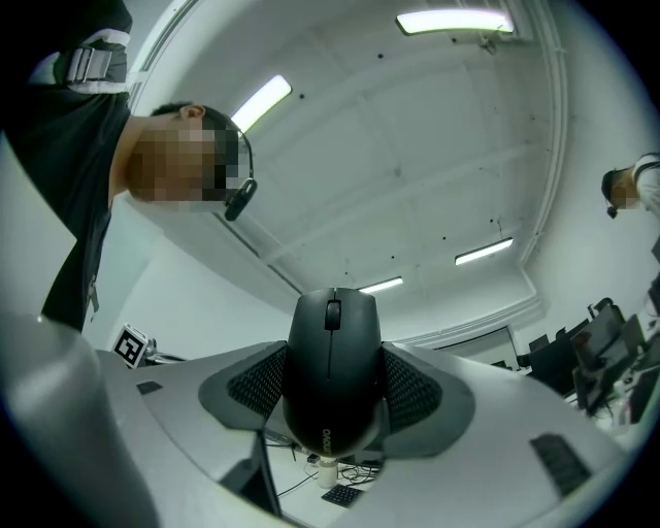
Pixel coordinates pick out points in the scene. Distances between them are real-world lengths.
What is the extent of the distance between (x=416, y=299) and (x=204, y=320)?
14.378 ft

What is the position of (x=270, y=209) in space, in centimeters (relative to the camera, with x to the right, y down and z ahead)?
(-108.7, -95.9, 248.9)

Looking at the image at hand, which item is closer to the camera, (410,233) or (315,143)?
(315,143)

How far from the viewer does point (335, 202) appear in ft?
7.77

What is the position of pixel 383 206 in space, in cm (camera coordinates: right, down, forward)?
(73.9, -88.6, 220.8)

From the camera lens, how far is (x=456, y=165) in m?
1.66

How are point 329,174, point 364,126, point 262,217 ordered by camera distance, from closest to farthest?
point 364,126 < point 329,174 < point 262,217

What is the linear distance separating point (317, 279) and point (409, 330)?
2606 mm

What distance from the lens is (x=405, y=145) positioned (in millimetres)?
1667

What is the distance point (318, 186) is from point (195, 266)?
7.262 ft

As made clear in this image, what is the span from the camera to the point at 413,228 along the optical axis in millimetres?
2620

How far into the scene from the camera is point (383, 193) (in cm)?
213.3

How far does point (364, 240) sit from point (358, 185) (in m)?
1.07

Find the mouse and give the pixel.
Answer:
(330, 376)

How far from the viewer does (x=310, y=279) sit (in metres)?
3.87

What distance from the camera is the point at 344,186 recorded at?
216.5 centimetres

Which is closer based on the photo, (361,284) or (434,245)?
(434,245)

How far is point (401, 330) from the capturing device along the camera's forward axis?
352.4cm
